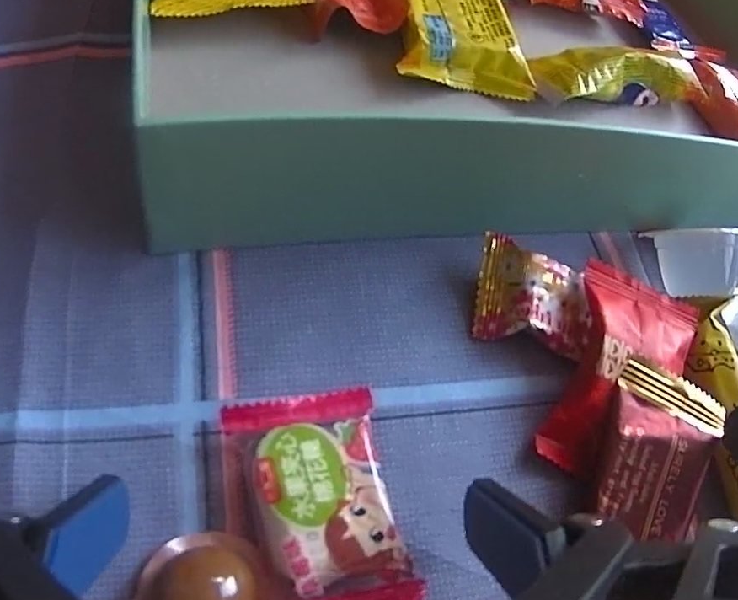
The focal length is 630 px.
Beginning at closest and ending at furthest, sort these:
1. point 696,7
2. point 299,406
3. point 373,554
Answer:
point 373,554
point 299,406
point 696,7

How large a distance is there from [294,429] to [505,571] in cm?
7.0

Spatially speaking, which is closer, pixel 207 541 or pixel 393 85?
pixel 207 541

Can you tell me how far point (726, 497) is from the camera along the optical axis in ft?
0.625

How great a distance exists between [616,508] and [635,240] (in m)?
0.122

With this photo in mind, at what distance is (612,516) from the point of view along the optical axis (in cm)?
17.0

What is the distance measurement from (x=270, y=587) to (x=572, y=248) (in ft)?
0.542

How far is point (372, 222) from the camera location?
20.4 centimetres

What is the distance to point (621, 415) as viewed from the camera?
17.6cm

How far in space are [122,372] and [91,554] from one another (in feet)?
0.231

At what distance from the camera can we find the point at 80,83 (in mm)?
225

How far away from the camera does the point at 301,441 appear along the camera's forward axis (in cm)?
16.0

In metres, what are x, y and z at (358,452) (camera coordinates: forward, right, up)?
(0.162, -0.002, -0.040)

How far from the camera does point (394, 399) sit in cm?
18.5

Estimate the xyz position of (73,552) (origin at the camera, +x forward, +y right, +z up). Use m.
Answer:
(0.101, -0.054, -0.047)

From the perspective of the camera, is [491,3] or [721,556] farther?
[491,3]

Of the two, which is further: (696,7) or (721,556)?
(696,7)

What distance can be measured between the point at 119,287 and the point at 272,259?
5.0 centimetres

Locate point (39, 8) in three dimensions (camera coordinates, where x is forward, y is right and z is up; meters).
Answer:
(0.247, -0.153, 0.144)

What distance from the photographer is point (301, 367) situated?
0.603 feet

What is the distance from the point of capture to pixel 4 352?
0.163 m

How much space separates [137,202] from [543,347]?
0.479 feet

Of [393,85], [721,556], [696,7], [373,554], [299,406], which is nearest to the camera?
[721,556]
